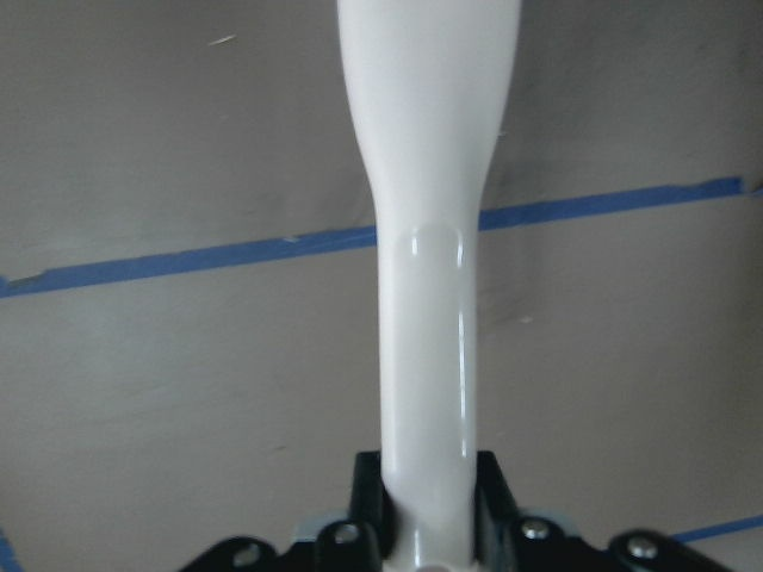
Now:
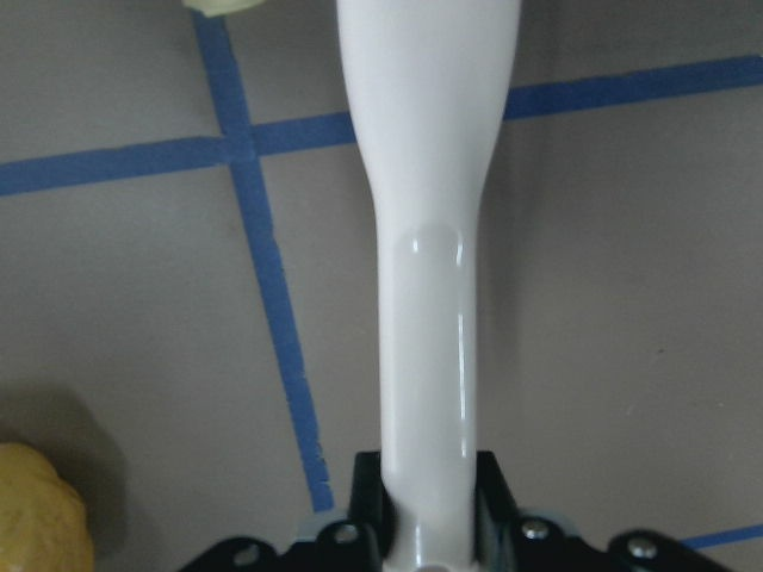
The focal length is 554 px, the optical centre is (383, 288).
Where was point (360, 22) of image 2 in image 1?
moved
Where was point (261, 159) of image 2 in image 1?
out of view
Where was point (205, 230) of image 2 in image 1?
out of view
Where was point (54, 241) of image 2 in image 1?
out of view
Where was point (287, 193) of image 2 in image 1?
out of view
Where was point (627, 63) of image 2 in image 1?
[164, 243]
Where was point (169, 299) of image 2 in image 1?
out of view
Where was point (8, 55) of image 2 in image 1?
out of view
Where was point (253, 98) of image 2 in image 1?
out of view
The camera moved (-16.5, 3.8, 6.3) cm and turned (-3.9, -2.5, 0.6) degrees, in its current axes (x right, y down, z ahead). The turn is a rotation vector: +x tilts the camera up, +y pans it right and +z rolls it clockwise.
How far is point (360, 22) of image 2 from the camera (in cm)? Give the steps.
Same point in image 1: it moved, so can't triangulate
Depth by eye ≈ 12.1 cm
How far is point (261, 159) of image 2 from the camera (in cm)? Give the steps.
Same point in image 1: out of view, so can't triangulate
Depth by eye ≈ 18.1 cm
